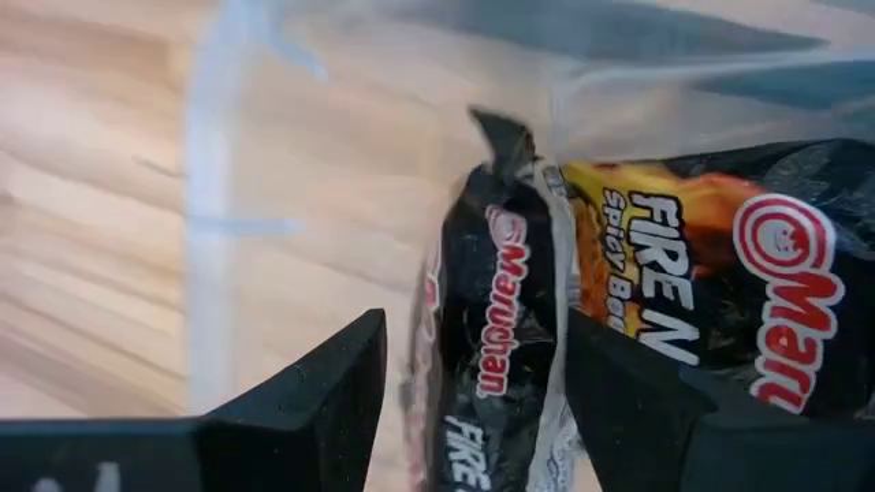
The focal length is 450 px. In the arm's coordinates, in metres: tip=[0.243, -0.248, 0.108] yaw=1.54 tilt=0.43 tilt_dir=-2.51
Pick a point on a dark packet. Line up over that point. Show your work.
Dark packet: pixel (499, 328)
Going straight down, the gripper lands at: (488, 313)
Offset right in the picture ≈ 0.003 m
Offset up in the picture ≈ -0.004 m
Picture right, in the arm's axes = (cos(yaw), sin(yaw)) = (cos(1.54), sin(1.54)) = (0.031, 1.000)
Picture up, in the arm's axes = (-sin(yaw), cos(yaw)) = (-1.000, 0.031)
Move = offset right * picture right + offset up * picture up = 0.003 * (0.031, 1.000) + (-0.004) * (-1.000, 0.031) = (0.004, 0.003) m
Goal = tip + move = (0.243, -0.248) + (0.004, 0.003) = (0.247, -0.245) m
Length of the move = sqrt(0.004^2 + 0.003^2) = 0.005 m
Lined up before moving (within 0.02 m)? 0.005 < 0.02, so yes
